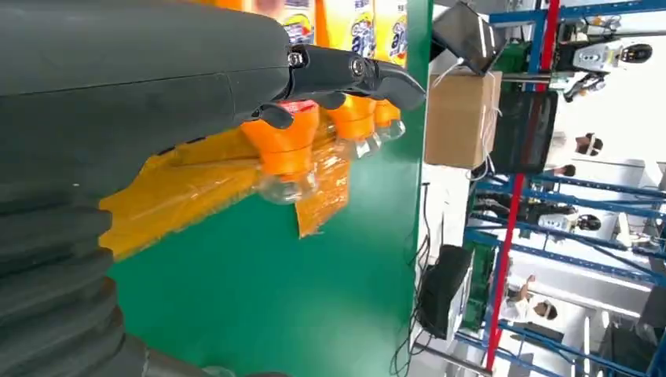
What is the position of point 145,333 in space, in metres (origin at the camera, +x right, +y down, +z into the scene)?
(-0.178, 0.132, 0.308)

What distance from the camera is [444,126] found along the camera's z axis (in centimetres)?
79.3

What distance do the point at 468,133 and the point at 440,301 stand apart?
20.82 inches

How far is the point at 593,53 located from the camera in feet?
11.38

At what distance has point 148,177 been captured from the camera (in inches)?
11.04

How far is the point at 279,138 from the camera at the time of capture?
1.085ft

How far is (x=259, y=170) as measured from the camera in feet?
1.24

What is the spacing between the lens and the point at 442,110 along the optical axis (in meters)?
0.78

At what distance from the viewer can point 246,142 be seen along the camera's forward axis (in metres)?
0.35

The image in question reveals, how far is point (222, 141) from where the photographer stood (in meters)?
0.33

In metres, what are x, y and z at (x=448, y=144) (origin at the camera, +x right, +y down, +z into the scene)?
(0.261, -0.111, 0.804)

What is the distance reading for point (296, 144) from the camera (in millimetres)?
340

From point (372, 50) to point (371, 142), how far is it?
115 millimetres

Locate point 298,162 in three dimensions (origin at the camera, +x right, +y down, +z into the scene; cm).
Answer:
(-4.2, -2.9, 35.3)
